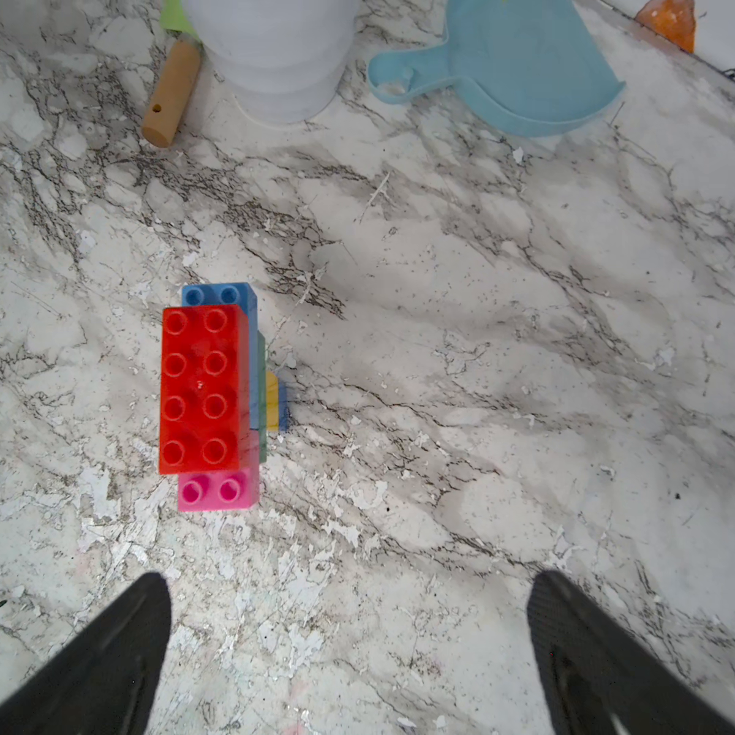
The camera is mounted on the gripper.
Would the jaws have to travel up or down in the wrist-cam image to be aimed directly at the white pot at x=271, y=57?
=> Up.
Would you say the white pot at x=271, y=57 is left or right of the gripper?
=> Left.
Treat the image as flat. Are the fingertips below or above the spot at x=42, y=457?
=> Below.
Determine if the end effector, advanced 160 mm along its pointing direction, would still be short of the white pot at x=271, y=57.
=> Yep.
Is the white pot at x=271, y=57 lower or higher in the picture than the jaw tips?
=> Higher.
